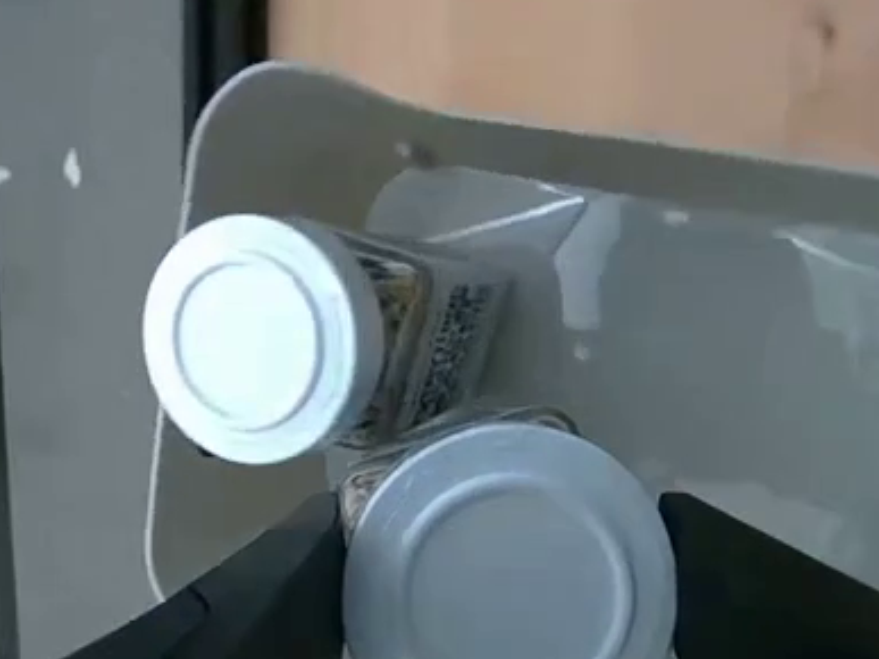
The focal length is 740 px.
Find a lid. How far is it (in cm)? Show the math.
Location: (512, 562)
Opposite edges: (344, 594), (673, 594)
Size in the image = 673 - 344 = 329 px
True size ≈ 4.0 cm
Distance from the camera = focal length · true size / size in the image = 740 · 4.0 / 329 = 9.0 cm
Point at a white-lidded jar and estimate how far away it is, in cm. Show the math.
Location: (319, 326)
Opposite edges: (289, 457), (340, 230)
Size in the image = √((340 - 289)² + (457 - 230)²) = 233 px
True size ≈ 4.0 cm
Distance from the camera = focal length · true size / size in the image = 740 · 4.0 / 233 = 12.7 cm
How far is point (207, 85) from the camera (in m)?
0.228
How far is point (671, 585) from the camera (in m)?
0.090
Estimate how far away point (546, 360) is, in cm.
22.1
